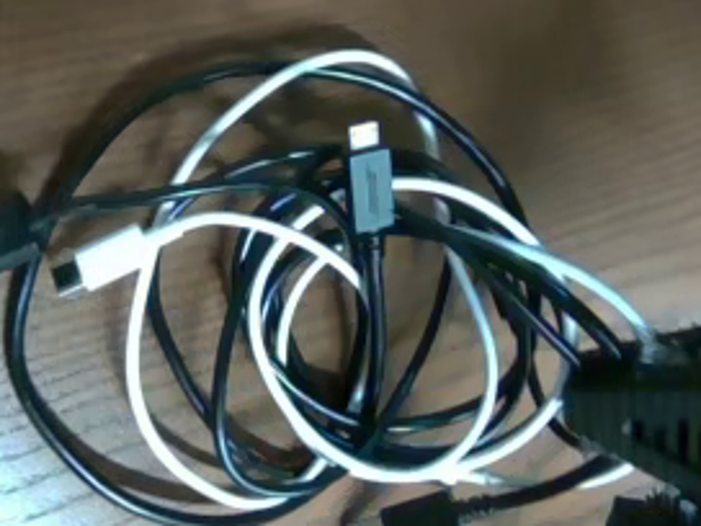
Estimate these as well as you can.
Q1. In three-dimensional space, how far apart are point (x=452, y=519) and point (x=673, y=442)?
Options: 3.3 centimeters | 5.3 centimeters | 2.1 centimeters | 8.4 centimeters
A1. 8.4 centimeters

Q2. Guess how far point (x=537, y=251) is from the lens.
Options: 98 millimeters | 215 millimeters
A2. 215 millimeters

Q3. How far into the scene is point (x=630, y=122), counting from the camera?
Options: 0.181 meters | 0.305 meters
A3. 0.305 meters

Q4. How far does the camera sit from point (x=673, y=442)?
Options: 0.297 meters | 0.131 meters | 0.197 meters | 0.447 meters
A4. 0.197 meters

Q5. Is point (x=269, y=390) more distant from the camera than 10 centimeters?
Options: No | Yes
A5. Yes

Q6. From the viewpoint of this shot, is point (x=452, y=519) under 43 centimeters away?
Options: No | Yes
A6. Yes

